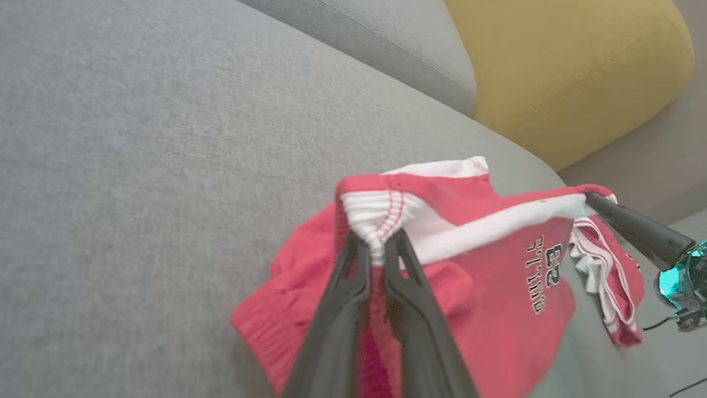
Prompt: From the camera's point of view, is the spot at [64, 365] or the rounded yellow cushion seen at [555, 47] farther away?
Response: rounded yellow cushion seen at [555, 47]

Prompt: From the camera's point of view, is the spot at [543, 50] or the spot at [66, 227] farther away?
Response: spot at [543, 50]

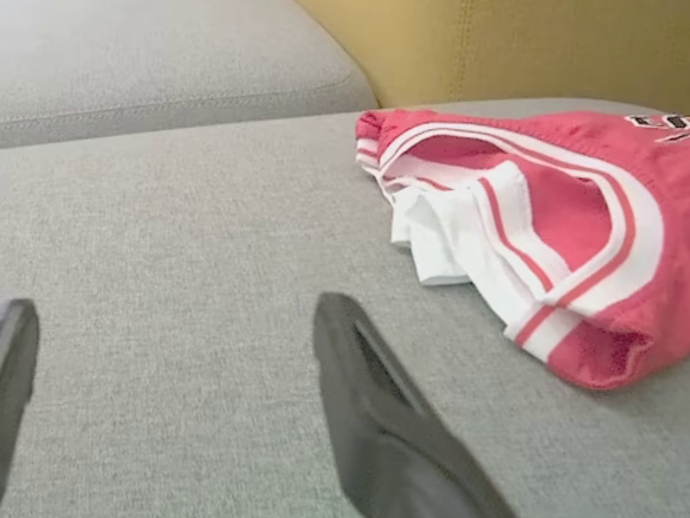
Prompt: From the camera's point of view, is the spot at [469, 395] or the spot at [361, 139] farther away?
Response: spot at [361, 139]

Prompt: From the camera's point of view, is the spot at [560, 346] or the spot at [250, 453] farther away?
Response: spot at [560, 346]

